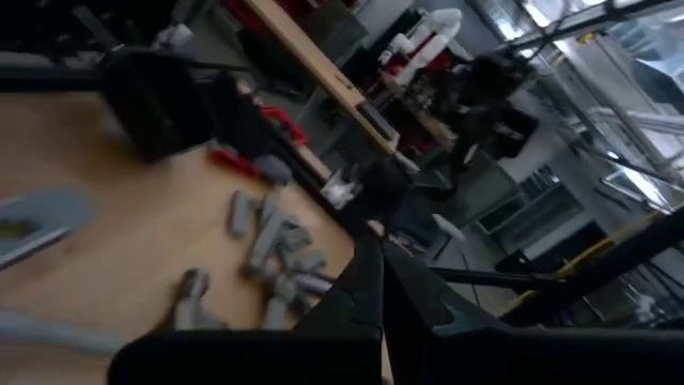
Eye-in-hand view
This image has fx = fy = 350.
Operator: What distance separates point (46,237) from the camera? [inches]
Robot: 9.8 inches
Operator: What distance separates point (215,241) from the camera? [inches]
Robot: 15.4 inches
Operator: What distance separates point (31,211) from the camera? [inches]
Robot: 9.9 inches
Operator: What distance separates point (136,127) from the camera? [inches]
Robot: 13.9 inches
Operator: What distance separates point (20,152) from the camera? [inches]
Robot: 11.2 inches
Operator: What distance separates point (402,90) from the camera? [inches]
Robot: 98.8 inches
